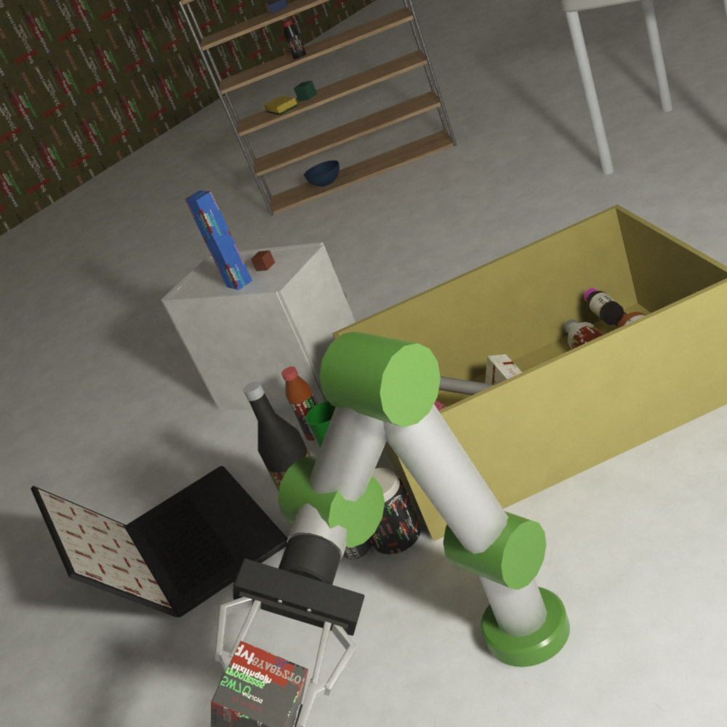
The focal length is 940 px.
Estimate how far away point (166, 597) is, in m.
1.62
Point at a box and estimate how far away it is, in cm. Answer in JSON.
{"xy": [218, 239], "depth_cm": 185.3}
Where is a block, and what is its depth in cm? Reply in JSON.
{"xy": [262, 260], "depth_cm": 192.7}
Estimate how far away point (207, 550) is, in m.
1.70
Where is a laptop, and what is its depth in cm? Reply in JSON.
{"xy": [165, 543], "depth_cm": 176.0}
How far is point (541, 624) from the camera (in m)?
1.26
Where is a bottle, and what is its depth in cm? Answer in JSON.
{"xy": [603, 306], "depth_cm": 175.0}
